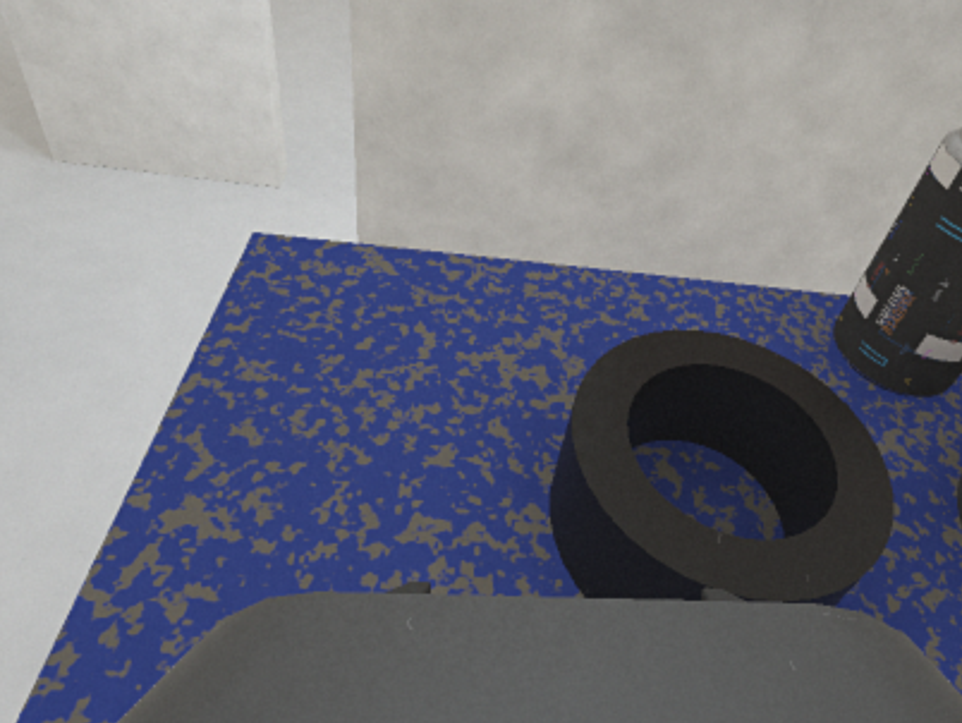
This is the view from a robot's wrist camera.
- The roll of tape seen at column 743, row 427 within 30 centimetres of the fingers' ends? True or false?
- True.
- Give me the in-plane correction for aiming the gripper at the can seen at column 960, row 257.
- Right: 17 centimetres; up: 7 centimetres.
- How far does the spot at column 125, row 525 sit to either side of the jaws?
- Left: 15 centimetres.
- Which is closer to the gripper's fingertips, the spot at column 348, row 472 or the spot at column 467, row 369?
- The spot at column 348, row 472.
